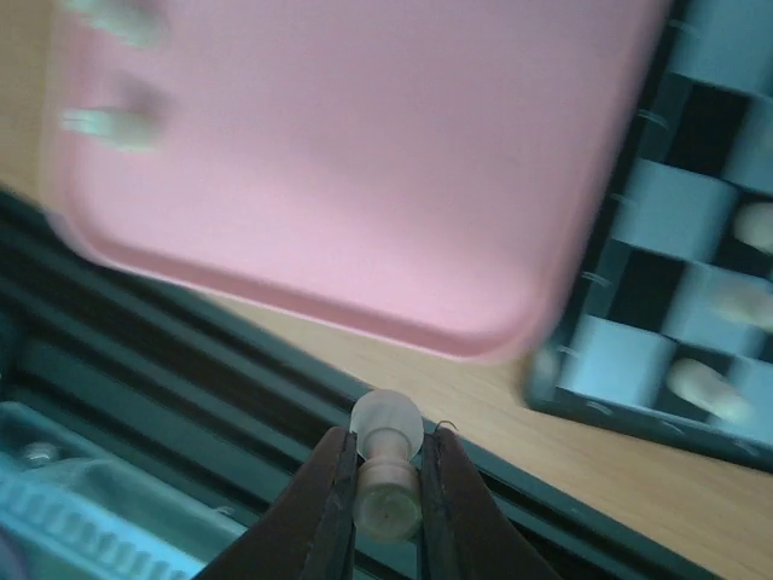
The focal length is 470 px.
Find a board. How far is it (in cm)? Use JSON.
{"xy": [664, 250], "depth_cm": 18.4}
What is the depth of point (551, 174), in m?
0.195
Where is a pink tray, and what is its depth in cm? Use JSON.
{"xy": [384, 169], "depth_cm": 20.0}
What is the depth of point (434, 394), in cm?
21.9
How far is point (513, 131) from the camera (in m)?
0.193
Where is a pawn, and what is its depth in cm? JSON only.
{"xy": [693, 381], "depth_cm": 18.5}
